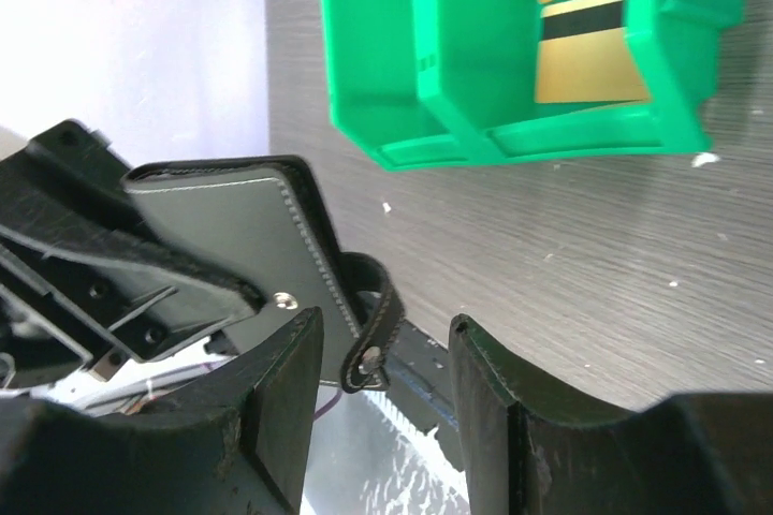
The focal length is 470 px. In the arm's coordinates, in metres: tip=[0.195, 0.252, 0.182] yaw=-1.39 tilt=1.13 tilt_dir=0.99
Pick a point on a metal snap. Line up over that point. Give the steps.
Metal snap: pixel (370, 358)
Going straight down, the gripper lands at: (662, 261)
Error right in the image ~ -0.020 m
Error up in the image ~ -0.023 m
Image right, in the arm's axes = (cos(yaw), sin(yaw)) = (cos(-1.39), sin(-1.39)) = (0.180, -0.984)
Image up, in the arm's axes = (-sin(yaw), cos(yaw)) = (0.984, 0.180)
Move = error right * image right + error up * image up = -0.020 * (0.180, -0.984) + (-0.023) * (0.984, 0.180) = (-0.026, 0.016) m
New position = tip + move = (0.195, 0.252) + (-0.026, 0.016) = (0.169, 0.268) m
Length of the move = sqrt((-0.026)**2 + 0.016**2) = 0.031 m
Lined up to begin with (within 0.02 m)? 0.031 >= 0.02, so no
